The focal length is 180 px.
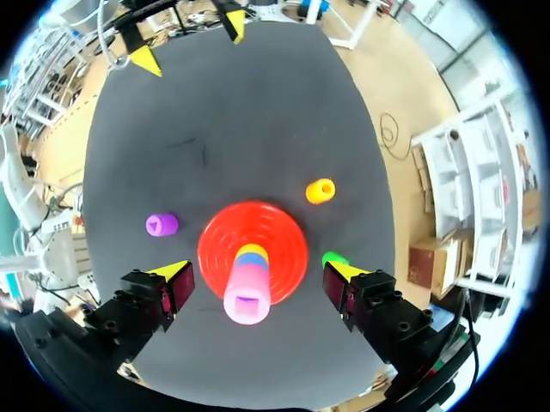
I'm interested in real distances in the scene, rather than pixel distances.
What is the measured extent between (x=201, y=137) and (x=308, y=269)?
288 millimetres

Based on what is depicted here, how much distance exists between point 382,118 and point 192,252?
1533 mm

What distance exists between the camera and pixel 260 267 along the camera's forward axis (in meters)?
0.176

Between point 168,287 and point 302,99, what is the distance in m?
0.344

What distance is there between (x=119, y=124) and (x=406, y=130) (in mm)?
1787

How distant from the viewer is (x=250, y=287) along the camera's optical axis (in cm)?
12.8

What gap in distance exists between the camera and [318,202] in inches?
10.54

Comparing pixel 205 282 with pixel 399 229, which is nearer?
pixel 205 282

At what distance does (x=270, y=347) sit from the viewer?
26.7 cm

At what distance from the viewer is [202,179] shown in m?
0.287

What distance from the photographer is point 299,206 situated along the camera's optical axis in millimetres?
286

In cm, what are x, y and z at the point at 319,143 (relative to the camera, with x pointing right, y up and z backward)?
(9.3, 9.8, -29.3)

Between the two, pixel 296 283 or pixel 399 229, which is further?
pixel 399 229

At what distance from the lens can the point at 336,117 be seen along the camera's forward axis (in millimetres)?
296

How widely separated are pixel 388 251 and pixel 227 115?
0.393m

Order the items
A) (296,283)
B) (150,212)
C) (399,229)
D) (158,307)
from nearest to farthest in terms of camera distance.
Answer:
(158,307)
(296,283)
(150,212)
(399,229)

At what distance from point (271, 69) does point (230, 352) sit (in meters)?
0.584

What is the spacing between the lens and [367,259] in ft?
0.917

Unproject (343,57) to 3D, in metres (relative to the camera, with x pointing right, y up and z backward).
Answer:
(0.703, 1.290, -1.133)

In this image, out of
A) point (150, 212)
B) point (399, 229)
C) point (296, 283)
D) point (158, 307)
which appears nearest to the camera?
point (158, 307)

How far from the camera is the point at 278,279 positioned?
0.847 ft

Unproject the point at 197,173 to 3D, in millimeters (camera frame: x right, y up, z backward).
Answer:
(-113, 45, -288)

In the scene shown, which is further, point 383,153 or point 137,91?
point 383,153
